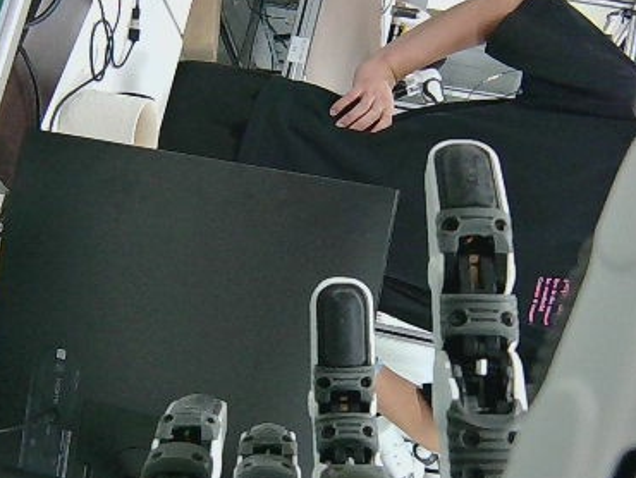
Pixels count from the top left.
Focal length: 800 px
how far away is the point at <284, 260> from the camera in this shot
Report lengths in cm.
61.3

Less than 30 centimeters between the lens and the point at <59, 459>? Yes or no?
no

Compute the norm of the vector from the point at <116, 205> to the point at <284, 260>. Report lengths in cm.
14.5

